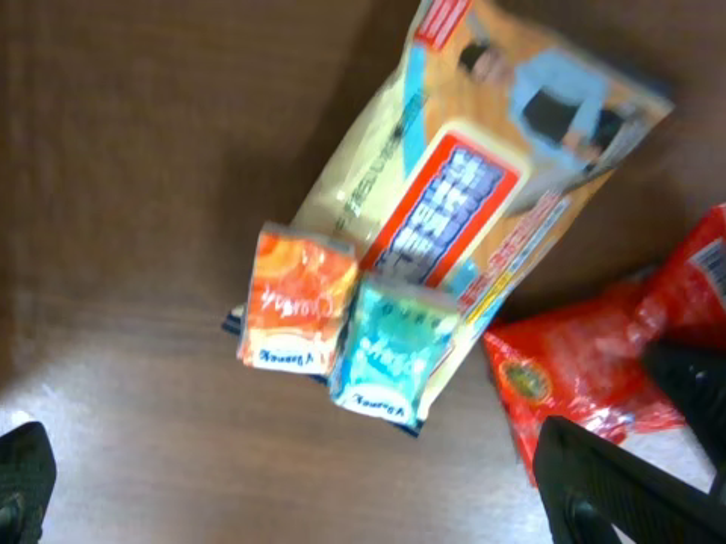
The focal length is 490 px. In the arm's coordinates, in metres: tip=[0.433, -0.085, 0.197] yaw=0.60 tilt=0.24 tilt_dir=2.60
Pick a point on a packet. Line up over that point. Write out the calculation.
Packet: pixel (304, 265)
Going straight down, the gripper lands at: (328, 267)
Offset right in the image ≈ -0.012 m
Offset up in the image ≈ 0.001 m
Image right, in the arm's axes = (cos(yaw), sin(yaw)) = (cos(0.60), sin(0.60)) = (0.825, 0.565)
Image up, in the arm's axes = (-sin(yaw), cos(yaw)) = (-0.565, 0.825)
Move = offset right × image right + offset up × image up = -0.012 × (0.825, 0.565) + 0.001 × (-0.565, 0.825) = (-0.010, -0.006) m
New position = tip + move = (0.433, -0.085) + (-0.010, -0.006) = (0.423, -0.091) m
Distance to move = √((-0.010)² + (-0.006)²) = 0.012 m
Lined up to begin with (within 0.02 m)? 0.012 < 0.02, so yes
